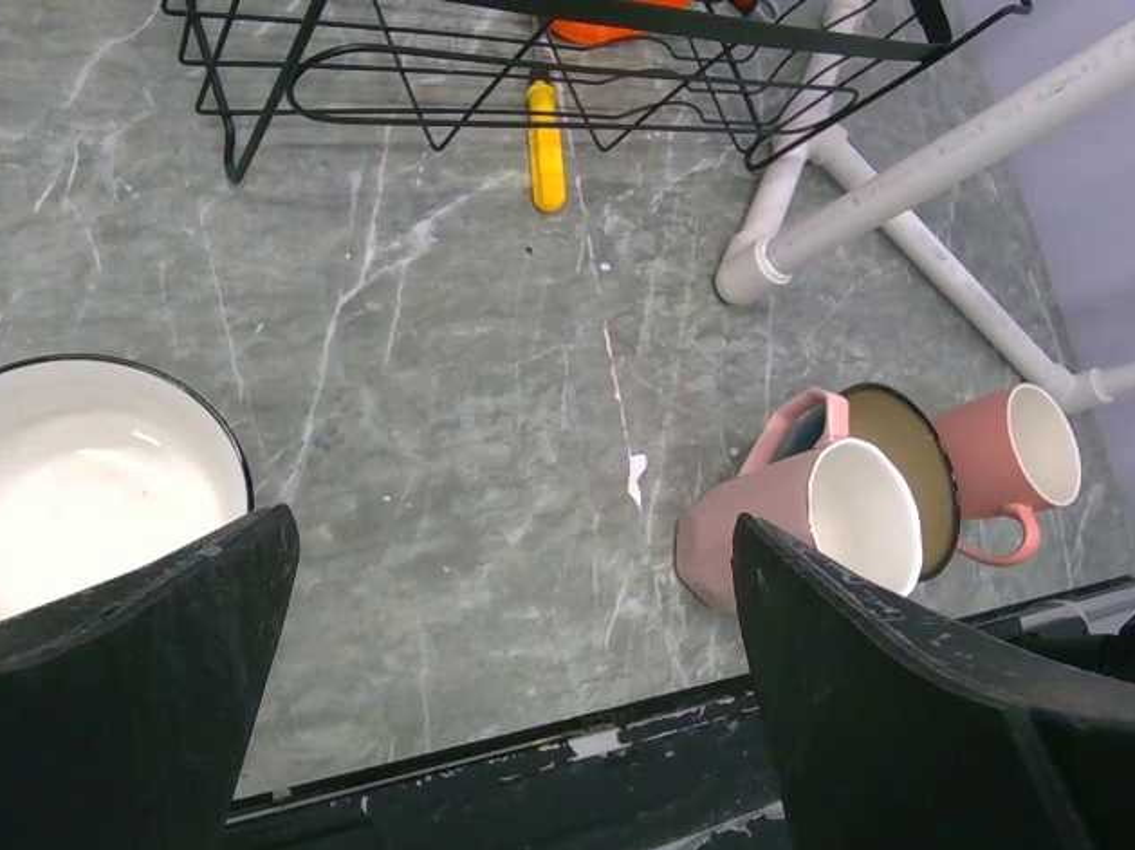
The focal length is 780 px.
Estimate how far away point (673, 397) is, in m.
0.484
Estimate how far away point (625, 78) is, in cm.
54.4
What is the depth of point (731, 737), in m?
0.435
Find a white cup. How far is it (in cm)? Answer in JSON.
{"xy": [71, 470], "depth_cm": 29.5}
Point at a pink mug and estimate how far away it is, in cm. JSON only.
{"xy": [1005, 434], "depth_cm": 48.2}
